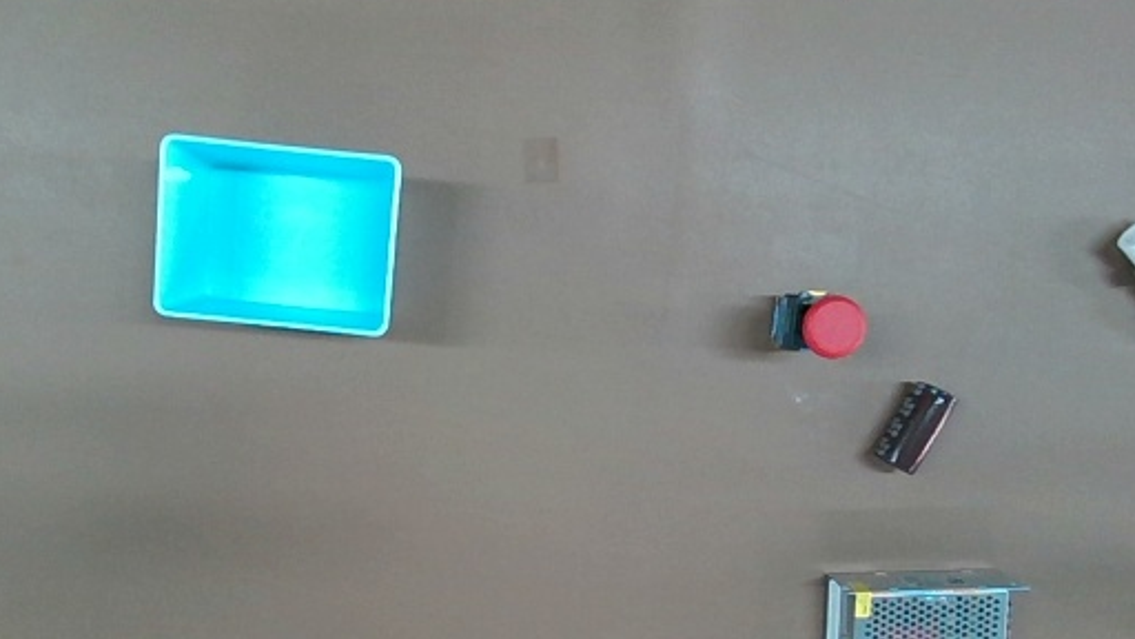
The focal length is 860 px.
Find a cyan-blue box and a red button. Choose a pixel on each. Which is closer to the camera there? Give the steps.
Cyan-blue box: pixel (278, 234), depth ≈ 58.4 cm
Red button: pixel (832, 327), depth ≈ 52.3 cm
Depths: 52.3 < 58.4
Answer: red button
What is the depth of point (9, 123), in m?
0.571
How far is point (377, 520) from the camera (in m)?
0.615
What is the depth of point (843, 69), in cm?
57.5
